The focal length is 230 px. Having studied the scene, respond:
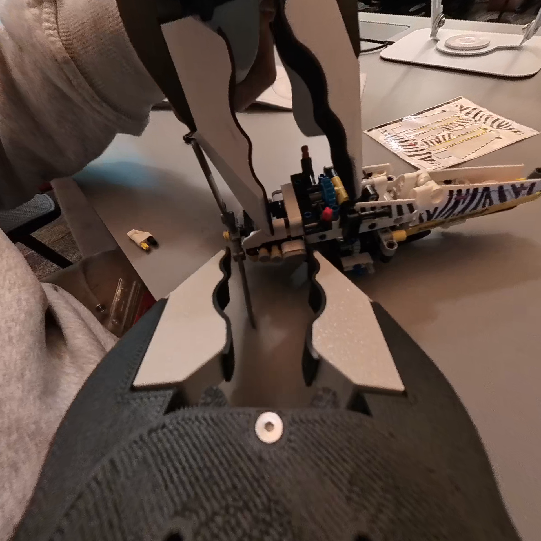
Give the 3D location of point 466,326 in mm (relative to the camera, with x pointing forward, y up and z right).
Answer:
(147, -36, 127)

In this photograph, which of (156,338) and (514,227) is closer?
(156,338)

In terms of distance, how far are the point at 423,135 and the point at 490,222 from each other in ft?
0.460

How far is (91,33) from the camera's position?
0.162 meters

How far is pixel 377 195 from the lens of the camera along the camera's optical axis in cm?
13.9

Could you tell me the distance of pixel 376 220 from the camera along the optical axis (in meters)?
0.138

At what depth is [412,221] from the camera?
5.78 inches

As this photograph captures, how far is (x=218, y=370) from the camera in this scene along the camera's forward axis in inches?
2.77

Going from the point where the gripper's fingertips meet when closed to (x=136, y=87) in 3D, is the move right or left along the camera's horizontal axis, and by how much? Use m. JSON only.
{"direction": "left", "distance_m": 0.113}

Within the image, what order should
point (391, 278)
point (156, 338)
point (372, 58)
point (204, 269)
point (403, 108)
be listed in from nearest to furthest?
point (156, 338), point (204, 269), point (391, 278), point (403, 108), point (372, 58)

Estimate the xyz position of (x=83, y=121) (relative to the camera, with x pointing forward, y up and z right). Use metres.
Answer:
(0.216, 0.142, -0.178)

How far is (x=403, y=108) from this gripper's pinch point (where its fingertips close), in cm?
30.5

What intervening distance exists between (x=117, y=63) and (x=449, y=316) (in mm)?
305

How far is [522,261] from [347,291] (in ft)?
0.551

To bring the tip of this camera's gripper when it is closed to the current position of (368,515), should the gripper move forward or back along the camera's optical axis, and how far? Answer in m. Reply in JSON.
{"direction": "back", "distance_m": 0.114}

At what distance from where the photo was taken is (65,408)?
14.1 centimetres

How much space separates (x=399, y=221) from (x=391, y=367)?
4.25 inches

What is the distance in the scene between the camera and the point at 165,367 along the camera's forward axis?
0.066 metres

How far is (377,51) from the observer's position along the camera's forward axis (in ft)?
1.375

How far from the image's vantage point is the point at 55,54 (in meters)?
0.172

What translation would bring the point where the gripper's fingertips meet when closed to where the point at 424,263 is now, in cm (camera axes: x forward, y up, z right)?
(2.2, -0.9, 11.9)

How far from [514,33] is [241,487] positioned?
27.94 inches

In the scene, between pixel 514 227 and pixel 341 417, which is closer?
pixel 341 417

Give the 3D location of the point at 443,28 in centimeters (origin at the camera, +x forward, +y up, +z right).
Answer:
(44.3, 47.3, 33.8)

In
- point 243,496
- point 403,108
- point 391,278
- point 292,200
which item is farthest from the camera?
point 403,108

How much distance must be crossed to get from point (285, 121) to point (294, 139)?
0.050m

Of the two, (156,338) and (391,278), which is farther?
(391,278)
